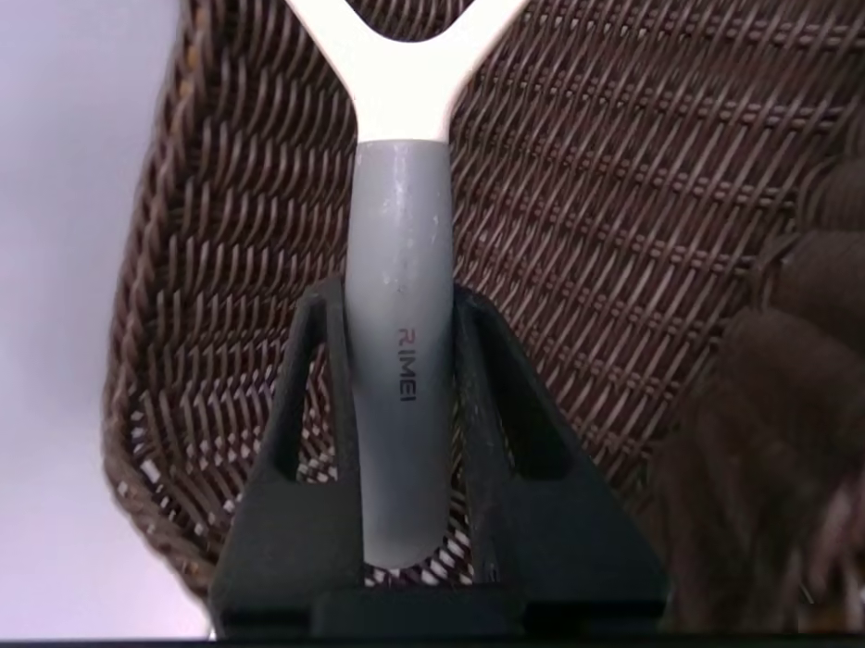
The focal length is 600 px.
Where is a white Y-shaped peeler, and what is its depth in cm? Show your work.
Position in the image: (401, 212)
Endpoints: (408, 42), (408, 566)
Apparent size = 566 - 42 = 524 px
True size ≈ 9.3 cm
Distance = focal length × true size / apparent size = 600 × 9.3 / 524 = 10.6 cm
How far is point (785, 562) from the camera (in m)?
0.099
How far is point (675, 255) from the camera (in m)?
0.186
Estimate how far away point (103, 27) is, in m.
0.173
